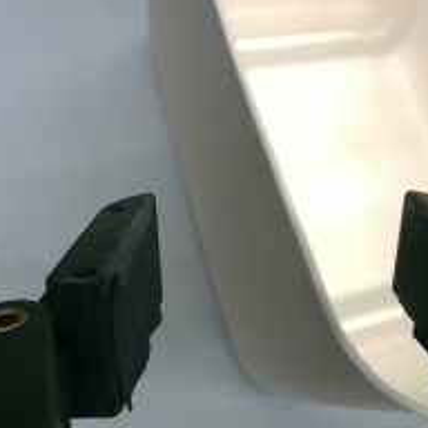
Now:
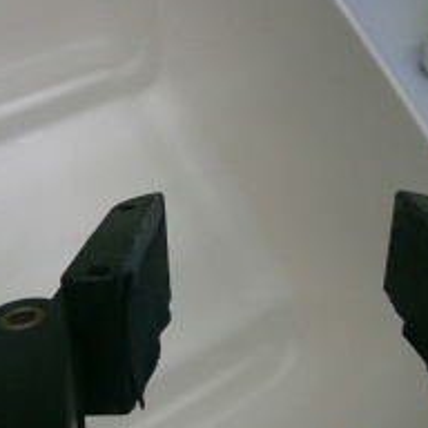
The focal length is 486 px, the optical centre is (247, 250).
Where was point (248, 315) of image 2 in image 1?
out of view
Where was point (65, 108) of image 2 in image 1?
[322, 51]
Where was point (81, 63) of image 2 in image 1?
[339, 19]
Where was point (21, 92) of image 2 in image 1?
[290, 30]
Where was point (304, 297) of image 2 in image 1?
out of view
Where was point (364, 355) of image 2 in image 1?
out of view
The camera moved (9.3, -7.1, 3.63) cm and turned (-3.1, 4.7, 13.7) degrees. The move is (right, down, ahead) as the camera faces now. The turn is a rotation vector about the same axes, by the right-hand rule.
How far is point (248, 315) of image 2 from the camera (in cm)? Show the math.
Match in image 1: out of view, so can't triangulate
Depth by eye ≈ 26.0 cm
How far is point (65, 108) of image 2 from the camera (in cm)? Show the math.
Match in image 1: (322, 51)
Lens distortion: small
With the camera's turn undone = (322, 51) rotated by (3.1, -4.7, -13.7) degrees = (230, 13)
Disparity in x = 230 - 65 = 165 px
Pixels from centre = 230 - 247 = -17 px
Depth = (focal length * move right - pixels from centre * move ahead) / disparity = (486 * 9.3 - (-17) * 3.63) / 165 = (4519.8 - (-61.71)) / 165 = 4581.51 / 165 = 27.8 cm
